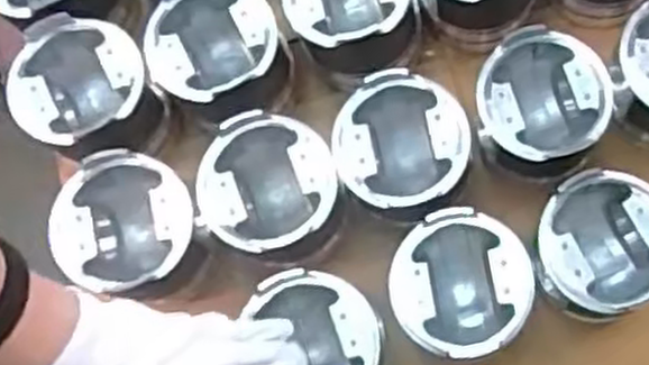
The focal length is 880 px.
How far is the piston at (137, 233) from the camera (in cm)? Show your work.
Edge pixels: (49, 246), (206, 246)
True span ≈ 11.4 cm
Span in the image = 206 - 49 = 157 px
Depth = focal length · true span / span in the image = 880 · 11.4 / 157 = 63.9 cm
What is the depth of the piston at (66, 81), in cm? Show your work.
Edge pixels: (4, 84), (143, 84)
True span ≈ 10.7 cm
Span in the image = 143 - 4 = 139 px
Depth = focal length · true span / span in the image = 880 · 10.7 / 139 = 67.7 cm
